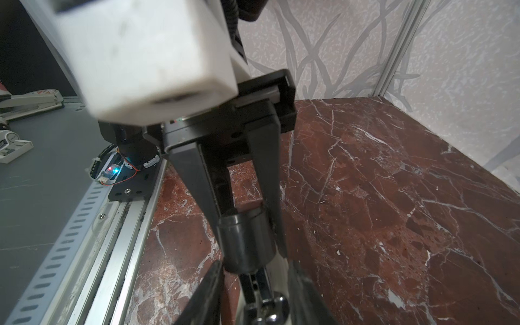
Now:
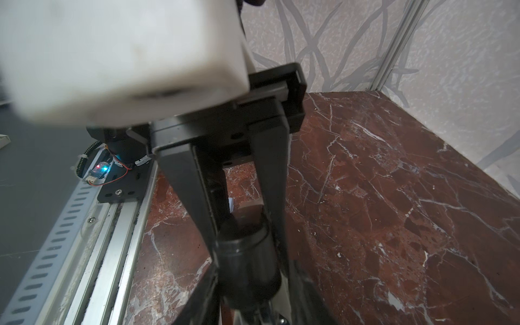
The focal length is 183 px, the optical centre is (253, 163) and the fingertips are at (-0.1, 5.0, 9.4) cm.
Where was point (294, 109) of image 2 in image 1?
[286, 110]
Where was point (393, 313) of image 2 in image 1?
[393, 310]
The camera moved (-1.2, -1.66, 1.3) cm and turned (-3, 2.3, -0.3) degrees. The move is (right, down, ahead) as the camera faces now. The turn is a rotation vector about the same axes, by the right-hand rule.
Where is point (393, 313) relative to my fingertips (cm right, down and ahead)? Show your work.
Match in image 1: (393, 310)
Lens distortion: small
Corrected for the turn = (393, 310) rotated by (3, -2.3, 0.3) degrees = (376, 292)
Disparity in y = 292 - 313 = -21 px
Pixels from centre = 292 - 163 = 129 px
Depth = (focal length * move down - pixels from centre * move ahead) / disparity = (183 * (-1.66) - 129 * 1.3) / (-21) = (-303.78 - 167.7) / (-21) = -471.48 / (-21) = 22.5 cm
Right of the camera ≈ 17.3 cm
Down from the camera ≈ 17.2 cm
From the fingertips = (right, down, depth) - fingertips = (17.3, 17.2, 22.5) - (-0.1, 5.0, 9.4) = (17.4, 12.2, 13.1) cm
Would closing now pinch that exact spot? no
